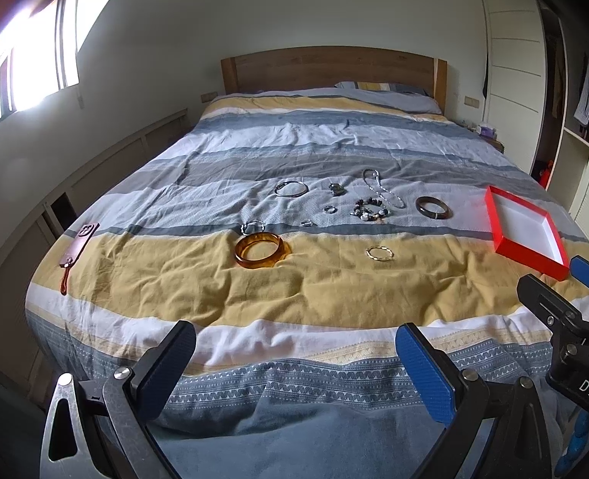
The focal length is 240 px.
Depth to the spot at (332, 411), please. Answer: 14.9 centimeters or so.
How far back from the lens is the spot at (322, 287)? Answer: The camera is 28.5 centimeters from the spot at (322, 287).
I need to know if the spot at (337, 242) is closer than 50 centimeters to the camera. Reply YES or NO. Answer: YES
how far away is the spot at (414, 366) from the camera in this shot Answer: Its depth is about 8.2 centimeters.
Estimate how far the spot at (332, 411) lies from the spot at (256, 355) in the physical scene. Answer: My estimate is 10.6 centimeters.
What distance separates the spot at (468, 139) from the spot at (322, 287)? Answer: About 119.7 centimeters apart.
